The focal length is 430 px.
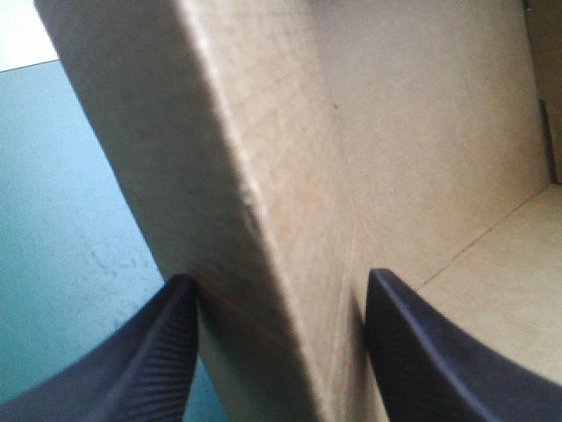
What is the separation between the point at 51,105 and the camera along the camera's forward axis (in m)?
0.475

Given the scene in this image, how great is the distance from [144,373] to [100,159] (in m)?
0.414

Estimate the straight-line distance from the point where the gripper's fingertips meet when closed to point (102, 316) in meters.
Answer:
0.306

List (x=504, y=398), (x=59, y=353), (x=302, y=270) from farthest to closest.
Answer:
1. (x=59, y=353)
2. (x=302, y=270)
3. (x=504, y=398)

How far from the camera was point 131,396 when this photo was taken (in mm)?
69

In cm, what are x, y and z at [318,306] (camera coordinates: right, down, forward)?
(0.9, 2.6, 9.5)

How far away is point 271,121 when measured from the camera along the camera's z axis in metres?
0.092

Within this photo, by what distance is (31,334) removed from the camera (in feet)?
1.167

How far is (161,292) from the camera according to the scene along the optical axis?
0.103m

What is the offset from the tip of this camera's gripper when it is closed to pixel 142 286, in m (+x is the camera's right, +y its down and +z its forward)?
(-0.124, 0.056, 0.275)

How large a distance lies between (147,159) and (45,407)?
0.190 ft

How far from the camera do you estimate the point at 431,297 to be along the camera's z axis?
0.203 m

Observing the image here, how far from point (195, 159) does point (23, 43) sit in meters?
0.557

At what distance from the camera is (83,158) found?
17.66 inches

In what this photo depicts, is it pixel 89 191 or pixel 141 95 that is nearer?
pixel 141 95

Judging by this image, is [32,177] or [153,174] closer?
[153,174]

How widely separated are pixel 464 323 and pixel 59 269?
34.0 cm

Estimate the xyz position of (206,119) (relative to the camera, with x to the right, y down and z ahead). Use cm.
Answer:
(-1.2, -1.2, 7.5)

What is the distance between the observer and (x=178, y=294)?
0.102 m

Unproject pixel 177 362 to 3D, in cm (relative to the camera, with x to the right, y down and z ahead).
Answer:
(-2.2, 3.9, 9.8)

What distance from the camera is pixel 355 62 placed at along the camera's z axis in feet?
0.580

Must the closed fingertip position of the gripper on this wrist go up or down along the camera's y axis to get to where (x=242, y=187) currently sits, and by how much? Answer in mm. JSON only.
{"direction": "up", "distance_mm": 32}

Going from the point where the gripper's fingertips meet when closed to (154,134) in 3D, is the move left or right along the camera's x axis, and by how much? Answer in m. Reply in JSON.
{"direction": "left", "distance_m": 0.028}

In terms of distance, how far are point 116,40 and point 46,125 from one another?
16.75 inches

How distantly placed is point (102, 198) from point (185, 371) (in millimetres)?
361

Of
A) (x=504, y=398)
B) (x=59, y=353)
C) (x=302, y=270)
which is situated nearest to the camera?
(x=504, y=398)

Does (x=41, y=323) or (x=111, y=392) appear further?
(x=41, y=323)
